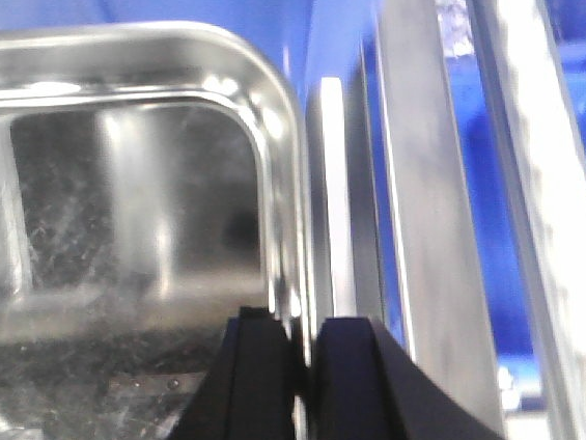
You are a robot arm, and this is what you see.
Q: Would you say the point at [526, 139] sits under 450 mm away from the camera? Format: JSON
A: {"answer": true}
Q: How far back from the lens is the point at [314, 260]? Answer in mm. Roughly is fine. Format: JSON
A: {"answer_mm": 291}
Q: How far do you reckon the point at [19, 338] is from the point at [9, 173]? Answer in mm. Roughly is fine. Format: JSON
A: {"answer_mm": 49}
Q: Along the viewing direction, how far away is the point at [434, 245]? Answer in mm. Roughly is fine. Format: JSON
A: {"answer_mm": 239}
